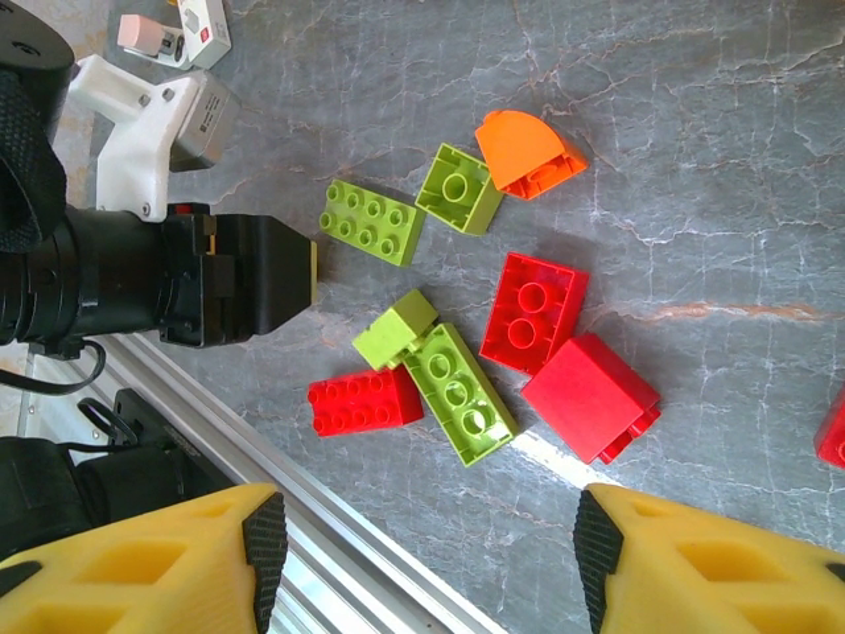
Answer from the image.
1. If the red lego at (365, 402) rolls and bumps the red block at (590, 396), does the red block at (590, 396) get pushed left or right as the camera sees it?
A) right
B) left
A
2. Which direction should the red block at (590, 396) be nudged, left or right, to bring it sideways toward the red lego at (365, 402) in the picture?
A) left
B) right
A
